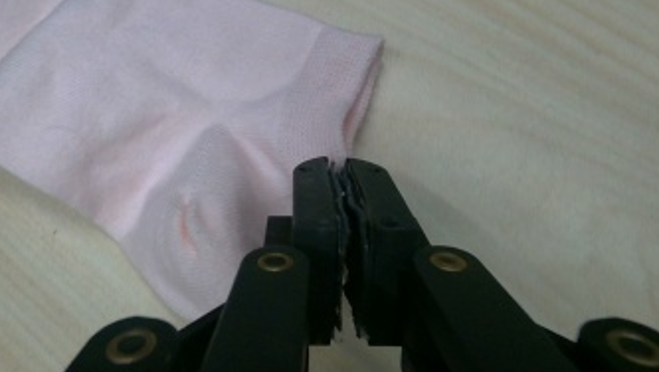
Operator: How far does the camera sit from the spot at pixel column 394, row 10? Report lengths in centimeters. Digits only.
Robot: 13.1
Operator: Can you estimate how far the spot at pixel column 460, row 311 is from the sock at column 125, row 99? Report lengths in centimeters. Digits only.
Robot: 9.3
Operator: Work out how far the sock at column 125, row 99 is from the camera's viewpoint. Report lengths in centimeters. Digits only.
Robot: 10.7
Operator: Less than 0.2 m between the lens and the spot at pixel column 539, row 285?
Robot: Yes.
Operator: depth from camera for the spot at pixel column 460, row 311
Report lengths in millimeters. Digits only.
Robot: 62
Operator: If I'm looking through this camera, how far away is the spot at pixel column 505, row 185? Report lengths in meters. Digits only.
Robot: 0.120
